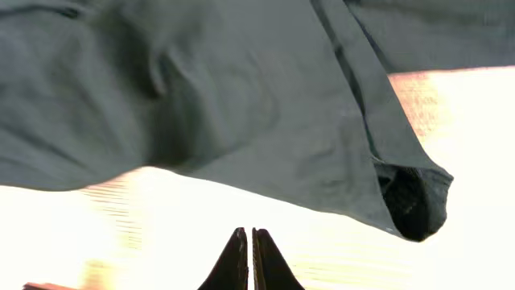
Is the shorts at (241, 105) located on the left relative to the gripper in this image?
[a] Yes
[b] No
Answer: a
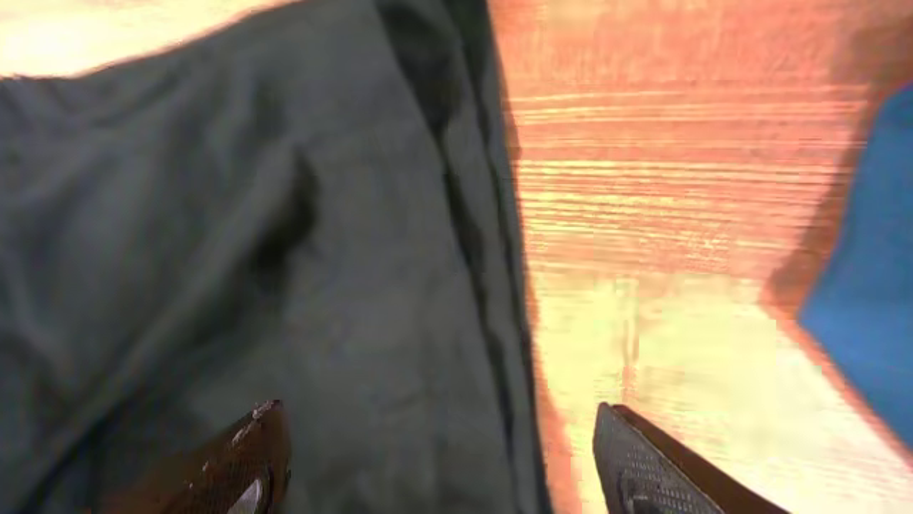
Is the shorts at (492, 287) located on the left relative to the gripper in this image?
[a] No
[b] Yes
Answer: a
